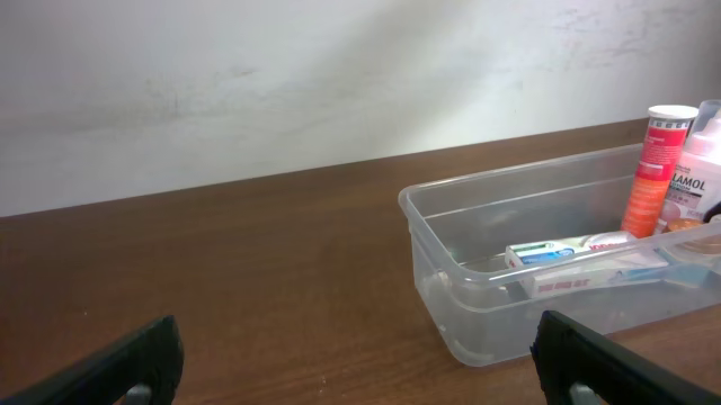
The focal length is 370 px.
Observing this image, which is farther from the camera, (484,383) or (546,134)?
(546,134)

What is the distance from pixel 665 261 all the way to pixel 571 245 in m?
0.08

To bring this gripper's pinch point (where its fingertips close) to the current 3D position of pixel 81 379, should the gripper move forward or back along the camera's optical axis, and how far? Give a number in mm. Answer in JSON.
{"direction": "back", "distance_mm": 33}

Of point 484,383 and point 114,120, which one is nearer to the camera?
point 484,383

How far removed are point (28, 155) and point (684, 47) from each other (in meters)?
1.13

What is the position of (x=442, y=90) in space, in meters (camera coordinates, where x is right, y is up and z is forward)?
(0.137, 0.193, 0.622)

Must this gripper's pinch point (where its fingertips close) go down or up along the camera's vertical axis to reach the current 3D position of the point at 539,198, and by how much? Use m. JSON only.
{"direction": "up", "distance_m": 0.039}

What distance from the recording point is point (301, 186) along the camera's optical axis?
0.58m

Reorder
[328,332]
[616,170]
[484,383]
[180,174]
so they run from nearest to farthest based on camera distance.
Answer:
[484,383]
[328,332]
[616,170]
[180,174]

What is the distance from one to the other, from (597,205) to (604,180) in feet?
0.09

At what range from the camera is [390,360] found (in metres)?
0.29

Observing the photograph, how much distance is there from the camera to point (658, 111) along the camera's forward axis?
0.33 meters

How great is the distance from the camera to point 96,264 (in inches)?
17.22

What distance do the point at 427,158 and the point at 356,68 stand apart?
19.1 cm

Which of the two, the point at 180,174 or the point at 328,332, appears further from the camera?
the point at 180,174

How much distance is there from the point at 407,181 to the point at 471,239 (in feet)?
0.68

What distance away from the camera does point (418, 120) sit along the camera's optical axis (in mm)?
639

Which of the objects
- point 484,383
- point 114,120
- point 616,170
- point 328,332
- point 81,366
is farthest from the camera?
point 114,120

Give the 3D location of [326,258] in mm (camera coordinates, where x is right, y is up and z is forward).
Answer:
(-40, -61, 413)

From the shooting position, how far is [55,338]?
13.32 inches

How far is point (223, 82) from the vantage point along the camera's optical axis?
0.55 meters

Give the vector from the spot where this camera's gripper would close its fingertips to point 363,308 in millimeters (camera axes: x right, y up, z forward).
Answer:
(2, -64, 244)

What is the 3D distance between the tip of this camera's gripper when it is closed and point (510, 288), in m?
0.17

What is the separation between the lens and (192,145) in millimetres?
586

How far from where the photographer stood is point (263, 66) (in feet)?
1.81

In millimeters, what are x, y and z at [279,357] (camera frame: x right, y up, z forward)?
(-67, -126, 299)

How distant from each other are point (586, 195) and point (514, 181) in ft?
0.30
